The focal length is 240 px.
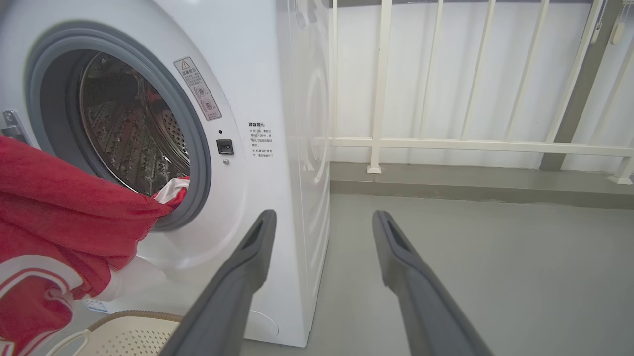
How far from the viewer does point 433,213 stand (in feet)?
3.278

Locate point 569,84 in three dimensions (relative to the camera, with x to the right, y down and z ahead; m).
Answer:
(1.098, -0.480, 0.999)

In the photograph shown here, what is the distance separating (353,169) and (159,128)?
852 mm

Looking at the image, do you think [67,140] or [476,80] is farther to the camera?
[476,80]

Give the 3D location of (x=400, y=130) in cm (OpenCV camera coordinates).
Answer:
(40.9, -32.1, 119.3)

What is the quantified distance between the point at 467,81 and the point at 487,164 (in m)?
0.445

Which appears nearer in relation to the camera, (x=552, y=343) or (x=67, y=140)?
(x=67, y=140)

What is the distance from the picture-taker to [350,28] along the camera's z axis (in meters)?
1.052

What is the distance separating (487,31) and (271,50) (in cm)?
106.6

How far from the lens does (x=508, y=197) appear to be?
1.034 m

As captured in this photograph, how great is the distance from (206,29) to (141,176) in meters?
0.525

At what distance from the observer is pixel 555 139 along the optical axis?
3.668 ft

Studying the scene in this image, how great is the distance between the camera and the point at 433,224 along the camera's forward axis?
3.044ft

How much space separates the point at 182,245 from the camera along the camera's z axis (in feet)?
1.443

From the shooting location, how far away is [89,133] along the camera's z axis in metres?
0.464

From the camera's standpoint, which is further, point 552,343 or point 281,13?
point 552,343

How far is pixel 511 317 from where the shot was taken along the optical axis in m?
0.570

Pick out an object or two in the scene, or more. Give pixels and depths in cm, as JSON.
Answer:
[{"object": "basket", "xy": [133, 335], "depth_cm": 47.5}, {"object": "white railing", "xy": [445, 144], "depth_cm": 111.0}, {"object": "red clothes", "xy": [59, 212], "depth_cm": 25.5}]
